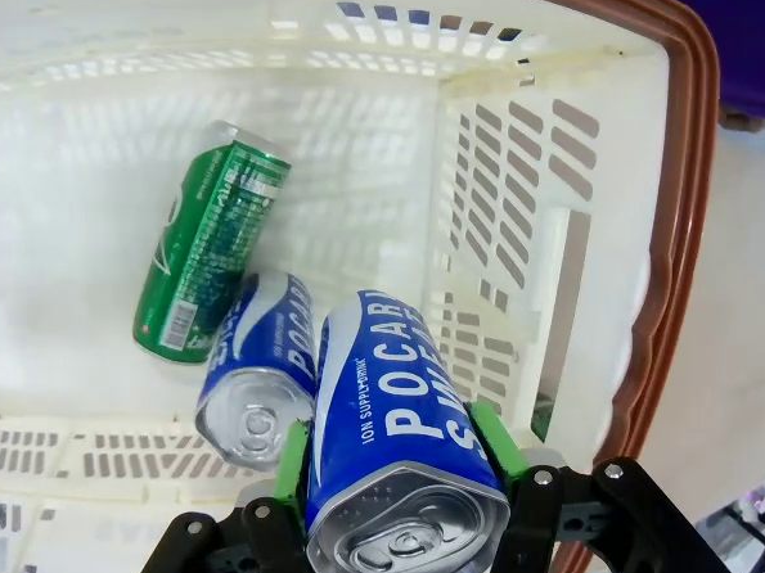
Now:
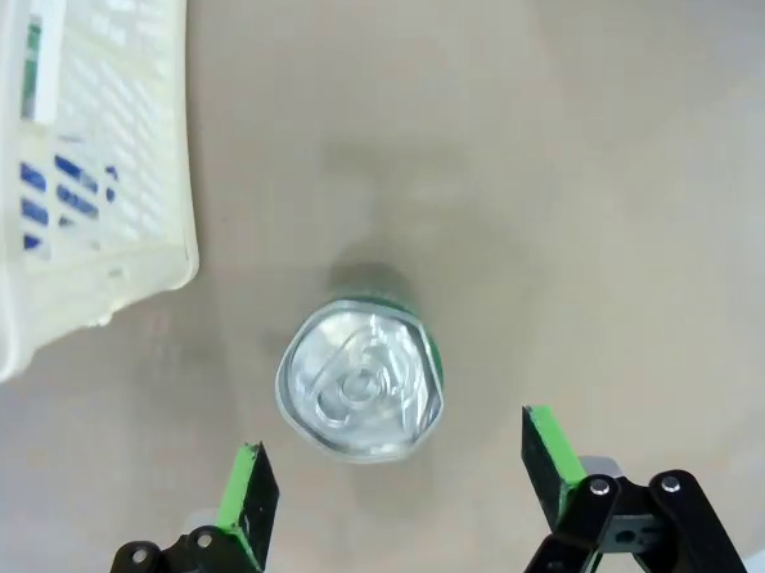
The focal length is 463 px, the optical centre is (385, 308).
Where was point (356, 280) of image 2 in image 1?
hidden
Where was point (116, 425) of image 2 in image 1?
hidden
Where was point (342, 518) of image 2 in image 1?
hidden
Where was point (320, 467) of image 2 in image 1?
hidden
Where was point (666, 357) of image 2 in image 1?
[657, 434]
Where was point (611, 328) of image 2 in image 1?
hidden
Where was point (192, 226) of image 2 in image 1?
hidden
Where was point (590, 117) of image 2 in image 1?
hidden
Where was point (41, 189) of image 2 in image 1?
hidden
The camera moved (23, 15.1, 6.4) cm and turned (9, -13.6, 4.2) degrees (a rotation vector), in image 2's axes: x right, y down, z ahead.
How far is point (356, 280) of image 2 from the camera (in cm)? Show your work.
Same point in image 1: hidden, so can't triangulate
Depth ≈ 27.1 cm
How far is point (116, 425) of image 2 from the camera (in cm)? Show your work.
Same point in image 1: hidden, so can't triangulate
Depth ≈ 28.5 cm
